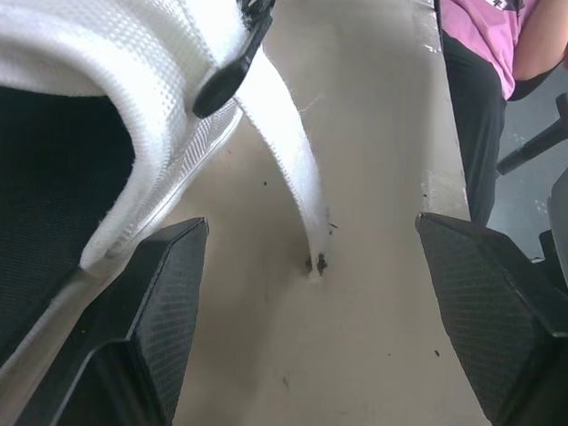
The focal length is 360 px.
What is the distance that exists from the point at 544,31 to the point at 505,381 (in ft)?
3.539

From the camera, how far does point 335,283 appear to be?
0.128 metres

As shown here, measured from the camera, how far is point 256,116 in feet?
0.233

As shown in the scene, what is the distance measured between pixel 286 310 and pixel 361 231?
50 millimetres

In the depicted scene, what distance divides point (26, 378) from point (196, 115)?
2.93 inches

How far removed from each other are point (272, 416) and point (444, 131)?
7.69 inches

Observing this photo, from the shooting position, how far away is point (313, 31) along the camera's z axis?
0.745 feet

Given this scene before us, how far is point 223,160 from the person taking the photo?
14.0cm

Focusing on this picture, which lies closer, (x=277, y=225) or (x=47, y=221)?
(x=47, y=221)

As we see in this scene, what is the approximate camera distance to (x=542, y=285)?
0.063m

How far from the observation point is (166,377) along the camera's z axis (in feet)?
0.220

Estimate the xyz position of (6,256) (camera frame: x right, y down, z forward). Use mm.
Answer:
(-71, 11, 91)

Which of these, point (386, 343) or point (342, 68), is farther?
point (342, 68)

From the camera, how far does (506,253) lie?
0.231ft

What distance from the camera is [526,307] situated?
0.060m

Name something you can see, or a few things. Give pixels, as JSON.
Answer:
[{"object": "person", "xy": [487, 50]}]

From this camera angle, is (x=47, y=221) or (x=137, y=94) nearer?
(x=137, y=94)

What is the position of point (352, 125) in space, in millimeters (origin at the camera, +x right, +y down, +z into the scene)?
(35, -46, 188)
